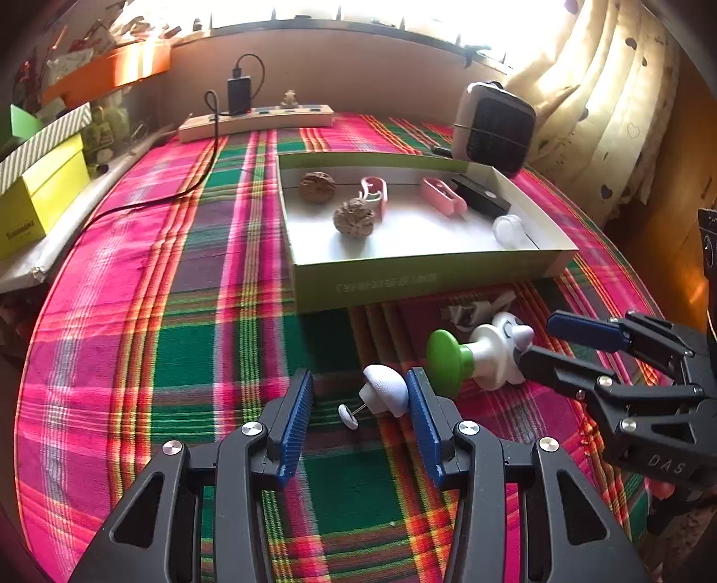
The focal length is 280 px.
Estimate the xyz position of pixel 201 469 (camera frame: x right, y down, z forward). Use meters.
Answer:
(-0.046, 0.048, 0.061)

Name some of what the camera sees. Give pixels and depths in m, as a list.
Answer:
- green-and-white stamp (466,357): 0.115 m
- green cardboard tray (421,280): 0.153 m
- power strip (258,121): 0.339 m
- plaid cloth (179,314): 0.138 m

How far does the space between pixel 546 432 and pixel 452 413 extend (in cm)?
9.3

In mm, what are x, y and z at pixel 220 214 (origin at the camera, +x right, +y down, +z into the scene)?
(-113, -74, 199)

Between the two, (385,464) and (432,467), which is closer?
(432,467)

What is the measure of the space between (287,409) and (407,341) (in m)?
0.081

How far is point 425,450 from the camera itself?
8.0 cm

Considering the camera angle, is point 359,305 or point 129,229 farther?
point 129,229

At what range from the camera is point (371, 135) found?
14.60 inches

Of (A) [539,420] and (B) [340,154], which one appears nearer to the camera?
(A) [539,420]

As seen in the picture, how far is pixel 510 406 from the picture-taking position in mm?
130

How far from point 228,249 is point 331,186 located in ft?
0.309

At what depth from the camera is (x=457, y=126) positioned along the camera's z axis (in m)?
0.300

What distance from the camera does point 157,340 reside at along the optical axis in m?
0.126

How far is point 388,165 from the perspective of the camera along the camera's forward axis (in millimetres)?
238

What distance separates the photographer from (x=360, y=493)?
9.8 centimetres

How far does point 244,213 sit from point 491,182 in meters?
0.267

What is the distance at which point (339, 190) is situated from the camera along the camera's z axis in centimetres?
23.4
